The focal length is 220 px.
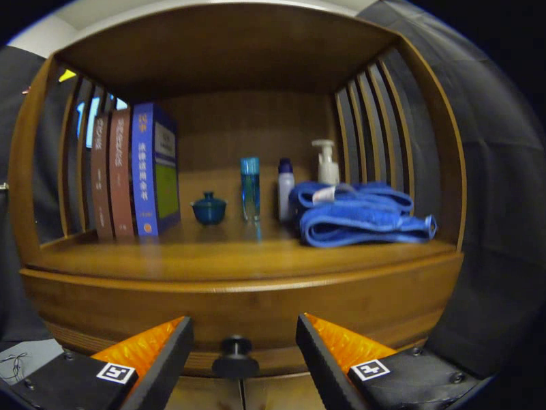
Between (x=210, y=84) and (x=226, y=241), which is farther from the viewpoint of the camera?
(x=210, y=84)

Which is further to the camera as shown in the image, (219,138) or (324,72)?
(219,138)

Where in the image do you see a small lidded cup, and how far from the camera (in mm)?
[209, 208], 410 mm

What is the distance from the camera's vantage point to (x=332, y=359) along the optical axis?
7.8 cm

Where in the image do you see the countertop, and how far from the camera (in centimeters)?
(211, 256), 22.4 centimeters

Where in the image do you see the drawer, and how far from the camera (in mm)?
(245, 311), 156 mm

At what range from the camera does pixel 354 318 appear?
0.172m

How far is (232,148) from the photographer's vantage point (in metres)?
0.507

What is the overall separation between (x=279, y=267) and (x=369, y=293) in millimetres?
87

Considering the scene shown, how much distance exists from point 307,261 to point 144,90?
0.536 metres

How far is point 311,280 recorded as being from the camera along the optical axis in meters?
0.168

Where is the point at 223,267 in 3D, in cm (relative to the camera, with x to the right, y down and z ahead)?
(-4.5, 6.6, 19.5)

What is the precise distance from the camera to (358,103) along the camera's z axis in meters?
0.421

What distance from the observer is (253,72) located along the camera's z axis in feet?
1.331

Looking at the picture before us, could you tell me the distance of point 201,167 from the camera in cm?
50.2

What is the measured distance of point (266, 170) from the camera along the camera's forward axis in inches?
20.49

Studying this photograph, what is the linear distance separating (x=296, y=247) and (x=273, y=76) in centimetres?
42.8

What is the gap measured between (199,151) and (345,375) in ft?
1.749

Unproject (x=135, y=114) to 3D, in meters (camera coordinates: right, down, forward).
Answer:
(-0.233, -0.194, 0.310)

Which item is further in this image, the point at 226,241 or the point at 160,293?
the point at 226,241
